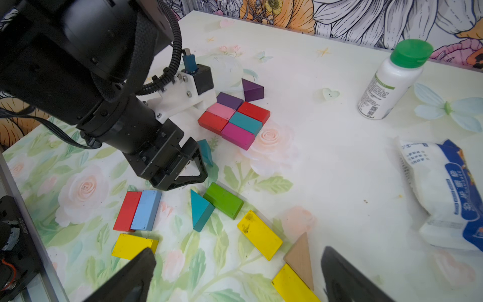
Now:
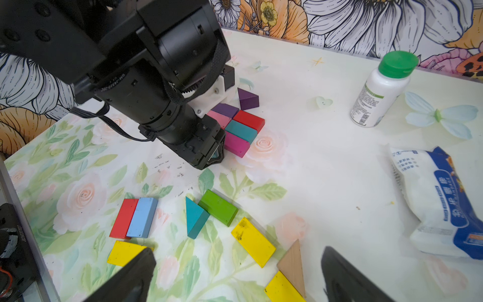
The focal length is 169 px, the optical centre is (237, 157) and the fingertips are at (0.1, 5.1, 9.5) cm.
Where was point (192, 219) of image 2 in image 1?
[197, 212]
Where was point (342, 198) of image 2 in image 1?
[350, 191]
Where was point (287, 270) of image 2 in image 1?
[295, 263]
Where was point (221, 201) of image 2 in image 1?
[226, 194]
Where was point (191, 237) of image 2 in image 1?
[196, 230]
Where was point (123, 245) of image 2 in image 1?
[127, 238]
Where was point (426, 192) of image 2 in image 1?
[436, 185]
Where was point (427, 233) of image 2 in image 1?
[437, 227]
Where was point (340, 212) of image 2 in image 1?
[347, 205]
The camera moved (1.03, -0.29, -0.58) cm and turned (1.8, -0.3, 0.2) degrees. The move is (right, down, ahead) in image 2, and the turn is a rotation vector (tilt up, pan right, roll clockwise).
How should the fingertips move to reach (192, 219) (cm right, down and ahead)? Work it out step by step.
In image 1: (197, 212)
Lens distortion: small
Corrected for the turn = (197, 212) rotated by (-1.8, 0.3, -0.2) degrees = (198, 218)
Disparity in x = 198 - 192 = 6 px, too small to triangulate
Estimated depth ~ 24.7 cm
Right of the camera ~ -6.6 cm
Down from the camera ~ 8.4 cm
Offset = (right, down, depth) - fingertips = (-6.6, 8.4, 24.7) - (0.1, 5.1, 9.5) = (-6.7, 3.3, 15.2) cm
Between the fingers? no
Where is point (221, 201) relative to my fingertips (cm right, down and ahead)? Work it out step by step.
In image 1: (226, 194)
Lens distortion: small
Corrected for the turn = (226, 194) rotated by (-1.8, 0.3, -0.2) degrees = (227, 200)
Disparity in x = 227 - 221 = 6 px, too small to triangulate
Estimated depth ~ 26.9 cm
Right of the camera ~ -2.5 cm
Down from the camera ~ 6.5 cm
Offset = (right, down, depth) - fingertips = (-2.5, 6.5, 26.9) - (0.1, 5.1, 9.5) = (-2.6, 1.4, 17.4) cm
Between the fingers? no
